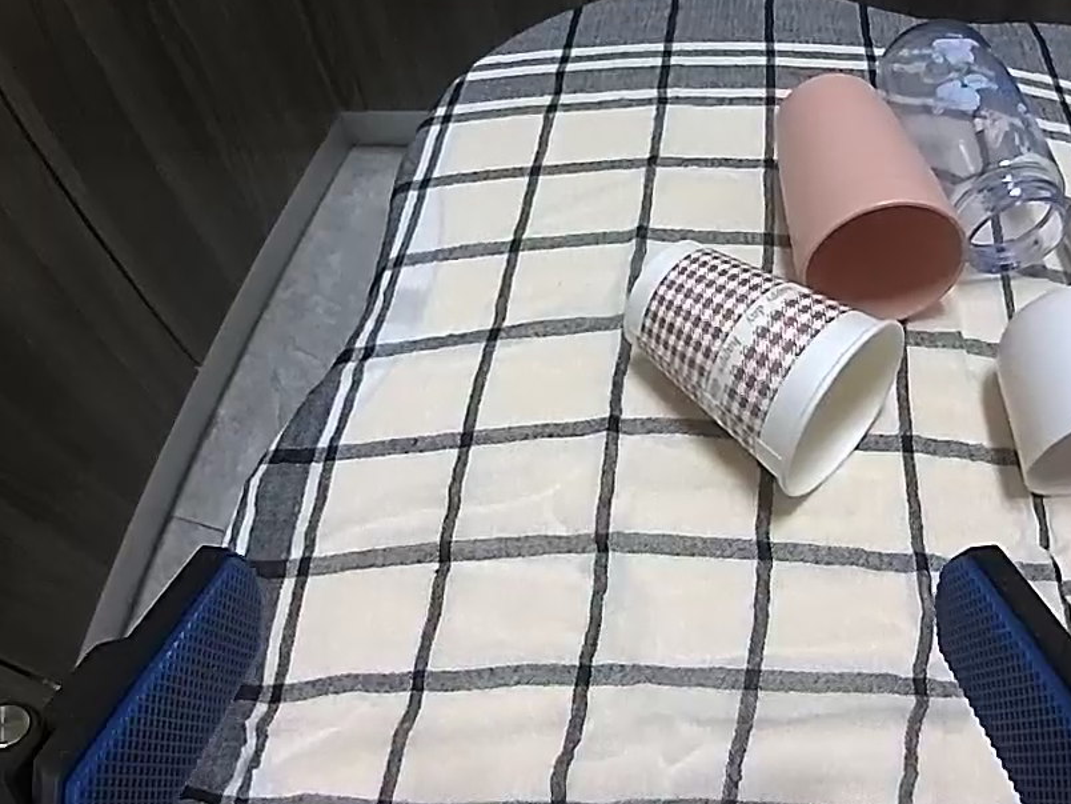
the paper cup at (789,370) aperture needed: 6 centimeters
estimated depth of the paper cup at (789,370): 27 centimeters
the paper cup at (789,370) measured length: 11 centimeters
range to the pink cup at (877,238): 36 centimeters
